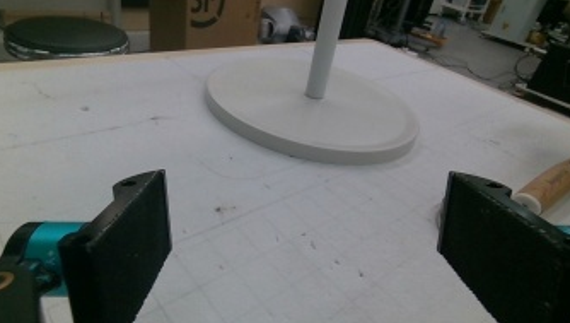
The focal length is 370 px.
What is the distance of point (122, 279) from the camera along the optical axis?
0.074m

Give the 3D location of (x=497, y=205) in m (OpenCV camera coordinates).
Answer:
(0.047, 0.010, 0.083)

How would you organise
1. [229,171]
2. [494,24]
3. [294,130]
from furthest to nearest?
1. [494,24]
2. [294,130]
3. [229,171]

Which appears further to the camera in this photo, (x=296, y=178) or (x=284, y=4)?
(x=284, y=4)

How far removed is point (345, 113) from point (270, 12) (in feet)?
7.487

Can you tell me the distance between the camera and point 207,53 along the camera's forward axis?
0.456 metres

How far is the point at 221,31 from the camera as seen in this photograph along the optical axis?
181.1 centimetres

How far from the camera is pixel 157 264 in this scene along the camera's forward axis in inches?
3.73

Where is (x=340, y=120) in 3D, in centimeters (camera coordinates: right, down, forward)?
(4.9, -3.6, 33.7)

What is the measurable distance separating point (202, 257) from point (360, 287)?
85 mm

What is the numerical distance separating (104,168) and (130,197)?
0.172 m

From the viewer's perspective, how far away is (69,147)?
0.802 ft

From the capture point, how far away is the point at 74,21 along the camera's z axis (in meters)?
1.103

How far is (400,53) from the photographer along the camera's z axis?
0.641 m

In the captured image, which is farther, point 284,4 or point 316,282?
point 284,4

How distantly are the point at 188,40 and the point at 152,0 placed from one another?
0.898ft

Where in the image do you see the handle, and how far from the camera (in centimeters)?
(553, 183), 29.2 centimeters

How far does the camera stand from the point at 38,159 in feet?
0.748
